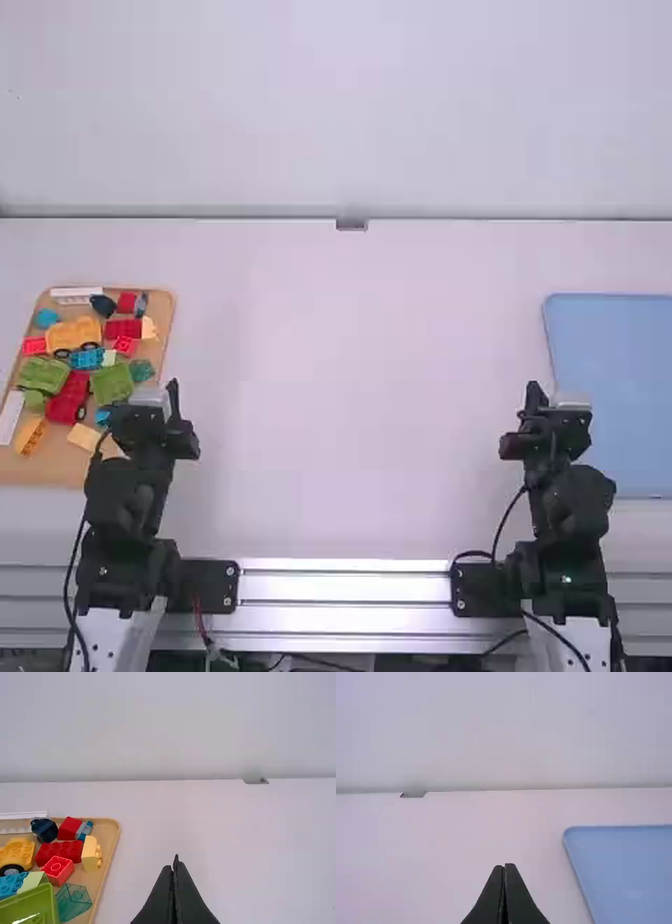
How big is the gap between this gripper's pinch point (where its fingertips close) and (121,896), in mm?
221

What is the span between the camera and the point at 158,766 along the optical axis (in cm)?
57.3

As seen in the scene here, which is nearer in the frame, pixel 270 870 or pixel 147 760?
pixel 270 870

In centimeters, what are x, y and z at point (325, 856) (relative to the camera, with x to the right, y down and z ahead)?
(25.8, 9.5, 34.1)

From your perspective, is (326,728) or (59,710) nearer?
(59,710)

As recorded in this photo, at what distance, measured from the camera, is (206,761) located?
57.1 centimetres

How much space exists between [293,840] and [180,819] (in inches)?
8.47

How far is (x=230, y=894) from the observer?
284mm

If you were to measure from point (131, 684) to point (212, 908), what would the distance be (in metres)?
0.473

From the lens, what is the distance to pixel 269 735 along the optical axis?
0.539 metres

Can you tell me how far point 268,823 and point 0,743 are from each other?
26.42 inches

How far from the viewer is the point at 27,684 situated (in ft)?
1.490

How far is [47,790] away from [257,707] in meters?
0.566

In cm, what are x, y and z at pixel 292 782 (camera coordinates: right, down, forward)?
(32.9, -4.8, 56.1)

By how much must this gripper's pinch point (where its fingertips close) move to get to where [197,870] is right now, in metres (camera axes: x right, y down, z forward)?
(0.038, 0.074, 0.223)

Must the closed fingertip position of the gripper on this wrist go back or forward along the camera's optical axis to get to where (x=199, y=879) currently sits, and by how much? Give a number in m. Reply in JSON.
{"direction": "forward", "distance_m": 0.210}

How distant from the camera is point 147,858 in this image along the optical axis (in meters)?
0.337

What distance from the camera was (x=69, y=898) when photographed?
262 millimetres

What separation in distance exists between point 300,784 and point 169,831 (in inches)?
15.76

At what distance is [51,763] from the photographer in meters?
0.556

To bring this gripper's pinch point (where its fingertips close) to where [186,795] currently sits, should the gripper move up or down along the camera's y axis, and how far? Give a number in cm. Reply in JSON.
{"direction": "up", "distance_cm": 4.6}

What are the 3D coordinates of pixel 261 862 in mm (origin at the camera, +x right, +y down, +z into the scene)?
(145, 101, 331)

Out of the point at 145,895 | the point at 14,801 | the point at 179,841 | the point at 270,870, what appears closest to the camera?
the point at 145,895

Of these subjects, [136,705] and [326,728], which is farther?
[326,728]

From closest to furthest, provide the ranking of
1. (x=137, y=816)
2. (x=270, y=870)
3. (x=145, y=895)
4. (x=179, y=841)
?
(x=145, y=895) → (x=270, y=870) → (x=179, y=841) → (x=137, y=816)

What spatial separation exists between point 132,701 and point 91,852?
0.359m

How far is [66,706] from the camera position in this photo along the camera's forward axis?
48.0cm
